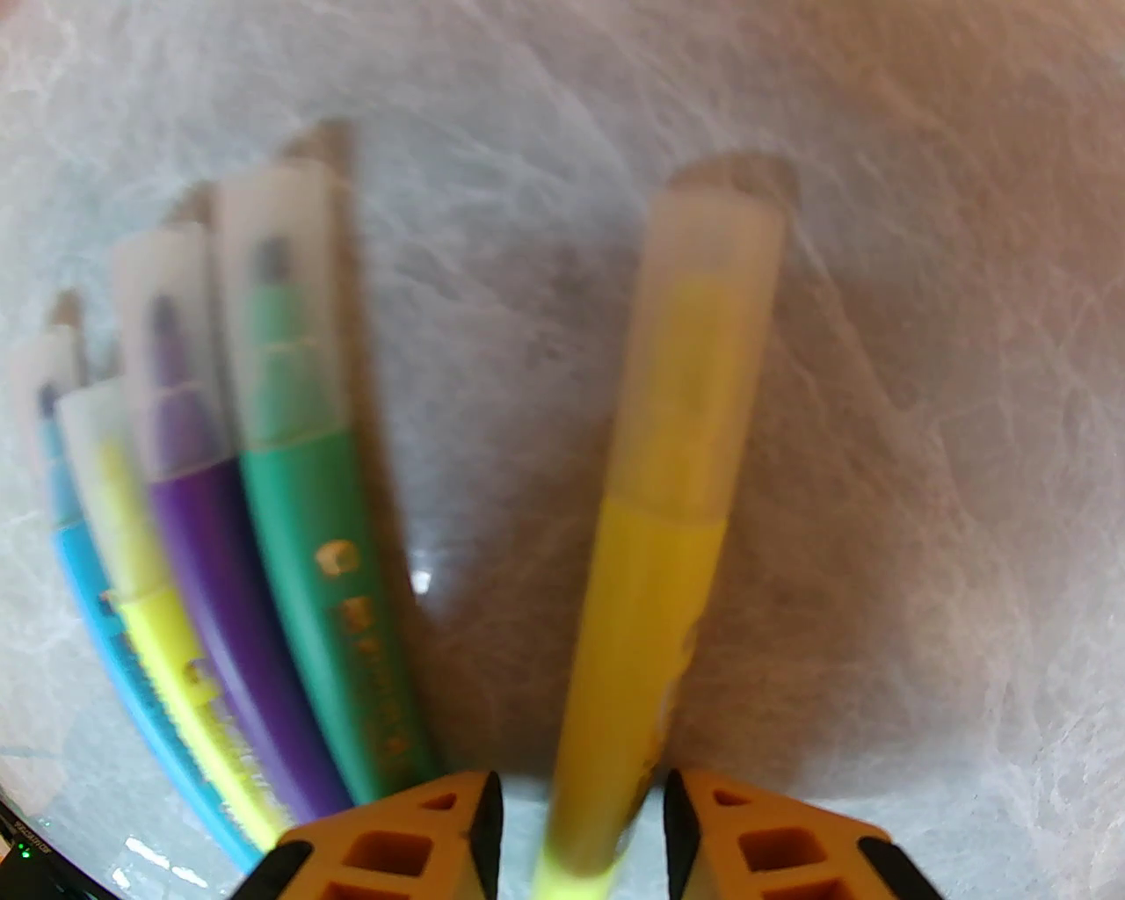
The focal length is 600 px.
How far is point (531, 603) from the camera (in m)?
0.082
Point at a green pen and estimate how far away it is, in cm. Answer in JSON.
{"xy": [275, 211], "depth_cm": 6.6}
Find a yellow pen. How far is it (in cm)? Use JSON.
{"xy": [716, 242], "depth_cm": 6.4}
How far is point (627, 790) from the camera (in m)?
0.078
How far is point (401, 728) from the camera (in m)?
0.084
